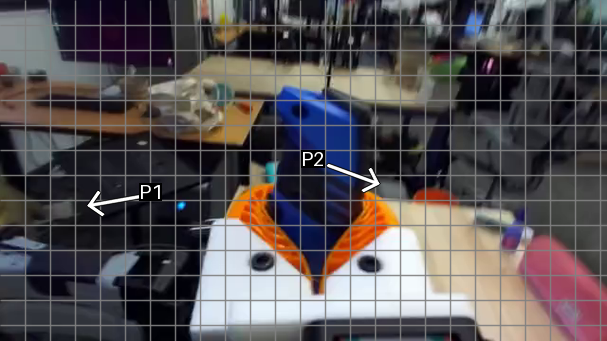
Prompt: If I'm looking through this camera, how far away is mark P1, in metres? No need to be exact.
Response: 0.8 m

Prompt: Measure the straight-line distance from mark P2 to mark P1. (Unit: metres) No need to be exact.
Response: 0.8 m

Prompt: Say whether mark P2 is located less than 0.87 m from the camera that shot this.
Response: nope

